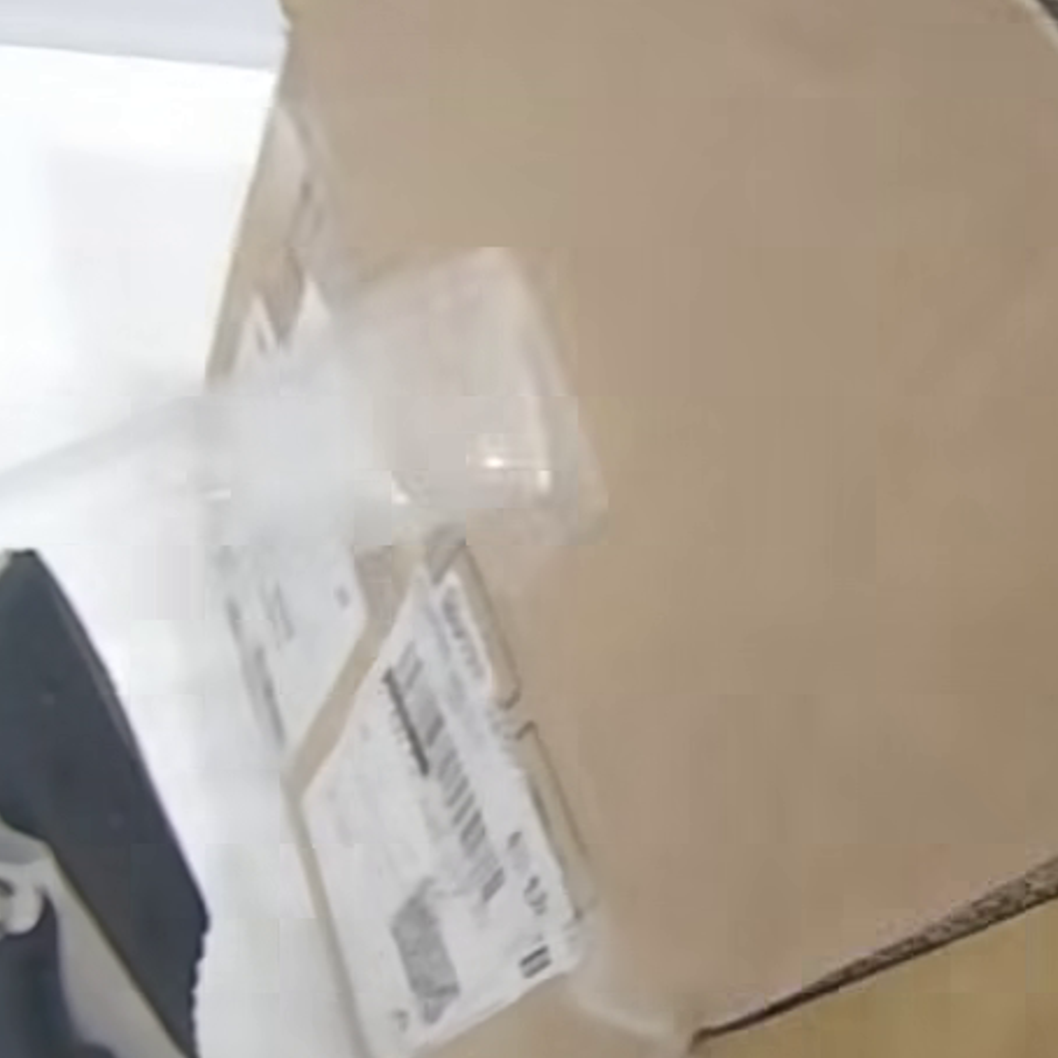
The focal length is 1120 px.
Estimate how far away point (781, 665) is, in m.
0.136
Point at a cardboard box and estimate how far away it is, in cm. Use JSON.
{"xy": [977, 527], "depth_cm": 11.1}
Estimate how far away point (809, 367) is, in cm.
12.7
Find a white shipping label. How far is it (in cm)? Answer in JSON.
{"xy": [427, 835], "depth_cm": 22.9}
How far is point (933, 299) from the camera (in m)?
0.112
